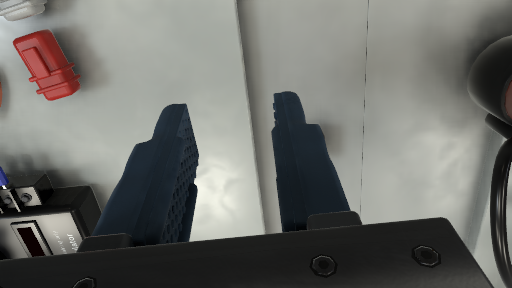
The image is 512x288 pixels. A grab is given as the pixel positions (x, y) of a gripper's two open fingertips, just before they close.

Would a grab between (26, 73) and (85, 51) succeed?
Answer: Yes

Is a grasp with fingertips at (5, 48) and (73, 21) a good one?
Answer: Yes

